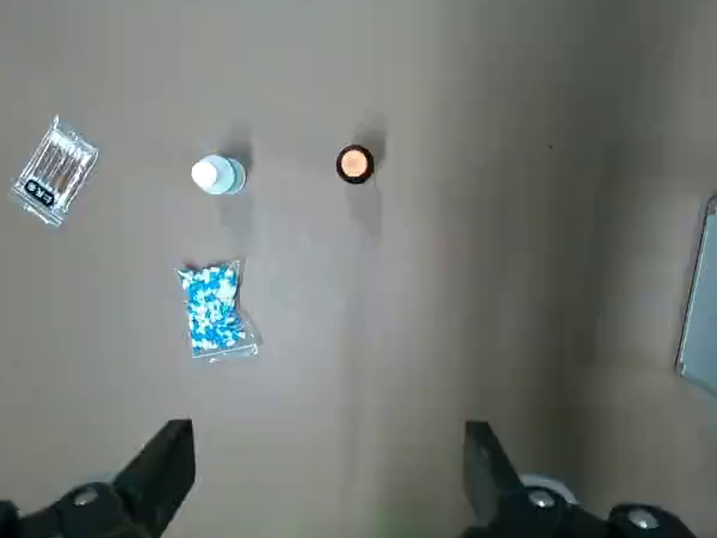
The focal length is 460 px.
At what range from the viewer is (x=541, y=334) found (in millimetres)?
645

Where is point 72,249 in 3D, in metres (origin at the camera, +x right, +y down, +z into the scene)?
(-0.401, -0.027, 0.643)

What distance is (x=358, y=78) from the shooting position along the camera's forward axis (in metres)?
0.599

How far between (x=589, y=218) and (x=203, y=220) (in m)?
0.521

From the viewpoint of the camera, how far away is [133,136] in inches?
24.27

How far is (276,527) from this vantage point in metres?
0.705

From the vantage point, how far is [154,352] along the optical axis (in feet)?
2.178

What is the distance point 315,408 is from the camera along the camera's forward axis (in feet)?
2.204

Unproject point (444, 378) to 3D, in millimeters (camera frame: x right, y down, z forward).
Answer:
(123, 157, 659)

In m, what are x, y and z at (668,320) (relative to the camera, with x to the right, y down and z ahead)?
(0.430, 0.071, 0.637)

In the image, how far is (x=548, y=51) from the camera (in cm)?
58.8

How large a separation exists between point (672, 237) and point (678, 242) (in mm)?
11

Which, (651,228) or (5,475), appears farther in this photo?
(5,475)

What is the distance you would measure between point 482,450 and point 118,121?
654 millimetres

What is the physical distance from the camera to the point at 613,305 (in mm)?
636

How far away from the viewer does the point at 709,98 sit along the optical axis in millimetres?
592

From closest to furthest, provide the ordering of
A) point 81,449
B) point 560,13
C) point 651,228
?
point 560,13
point 651,228
point 81,449

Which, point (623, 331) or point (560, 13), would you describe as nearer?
point (560, 13)

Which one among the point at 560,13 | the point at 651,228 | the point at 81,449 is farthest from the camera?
the point at 81,449

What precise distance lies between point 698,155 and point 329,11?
51.1cm

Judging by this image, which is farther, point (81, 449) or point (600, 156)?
point (81, 449)

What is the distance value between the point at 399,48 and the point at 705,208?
456 mm

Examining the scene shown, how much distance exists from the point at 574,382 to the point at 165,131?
26.09 inches
